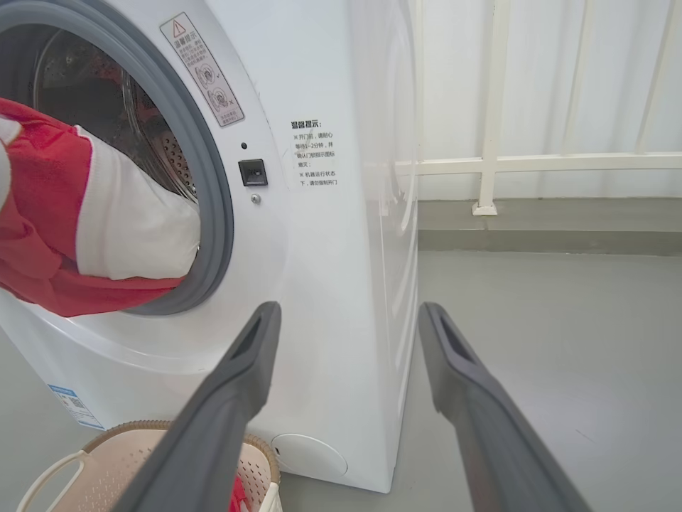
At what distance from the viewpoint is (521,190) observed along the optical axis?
1.226 metres

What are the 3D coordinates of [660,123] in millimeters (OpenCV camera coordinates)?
(903, -376, 994)

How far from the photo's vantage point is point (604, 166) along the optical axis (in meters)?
1.042

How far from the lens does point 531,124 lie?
1.090 m

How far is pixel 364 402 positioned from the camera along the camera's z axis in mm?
376

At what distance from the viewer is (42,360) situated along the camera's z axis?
1.764 feet

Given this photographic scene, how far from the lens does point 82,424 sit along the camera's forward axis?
662 mm

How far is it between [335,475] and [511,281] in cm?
69.9

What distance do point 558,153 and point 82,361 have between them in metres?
1.306

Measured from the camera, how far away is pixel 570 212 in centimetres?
110.0

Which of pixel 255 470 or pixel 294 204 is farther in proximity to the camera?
pixel 255 470

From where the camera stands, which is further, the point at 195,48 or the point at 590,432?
the point at 590,432

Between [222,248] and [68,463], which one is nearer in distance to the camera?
[222,248]

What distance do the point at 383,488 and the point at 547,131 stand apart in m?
1.094

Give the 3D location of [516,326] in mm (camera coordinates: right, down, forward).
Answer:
(392, 159, 778)

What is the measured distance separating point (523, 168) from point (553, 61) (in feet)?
0.952

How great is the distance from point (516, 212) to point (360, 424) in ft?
3.257

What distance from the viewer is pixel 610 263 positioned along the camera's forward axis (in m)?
0.953

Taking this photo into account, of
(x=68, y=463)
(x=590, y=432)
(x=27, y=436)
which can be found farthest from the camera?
(x=27, y=436)

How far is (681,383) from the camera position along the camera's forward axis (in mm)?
586

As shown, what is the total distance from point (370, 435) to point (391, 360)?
3.85 inches

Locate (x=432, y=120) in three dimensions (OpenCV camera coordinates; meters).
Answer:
(0.286, -0.428, 1.147)

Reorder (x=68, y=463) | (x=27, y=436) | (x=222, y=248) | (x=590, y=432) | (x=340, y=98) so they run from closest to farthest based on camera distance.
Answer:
(x=340, y=98) < (x=222, y=248) < (x=68, y=463) < (x=590, y=432) < (x=27, y=436)
